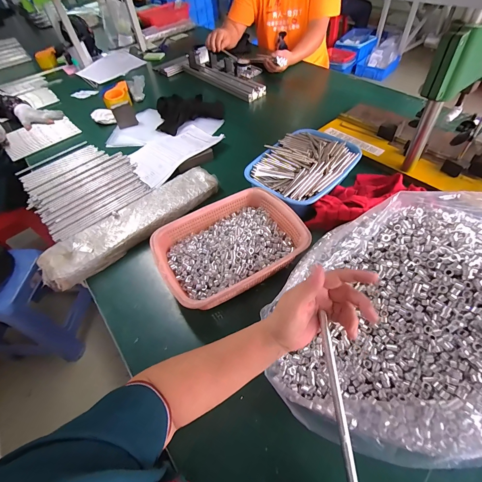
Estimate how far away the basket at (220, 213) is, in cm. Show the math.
Endpoints: (164, 281), (297, 215)
Physical size: about 32.0 cm
Size in the image = sqrt((297 - 164)^2 + (281 - 215)^2) = 148 px
Focal length: about 270 px
Distance = focal length * physical size / size in the image = 270 * 32.0 / 148 = 58.4 cm
